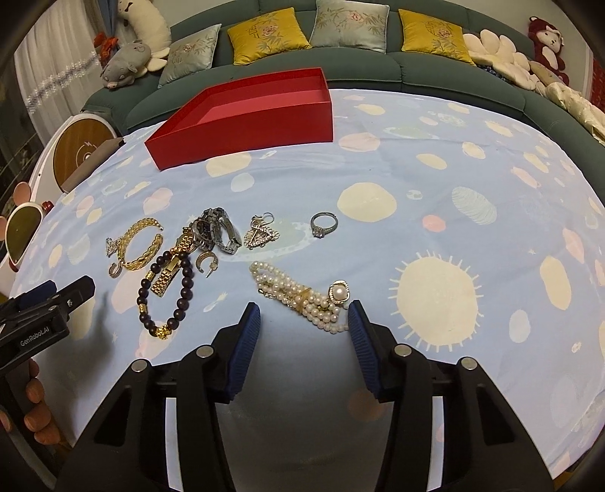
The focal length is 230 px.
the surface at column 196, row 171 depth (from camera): 246 mm.
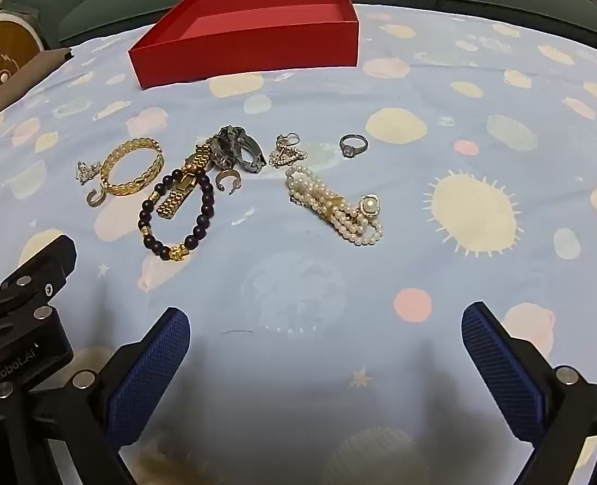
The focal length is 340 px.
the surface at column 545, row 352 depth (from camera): 133 mm.
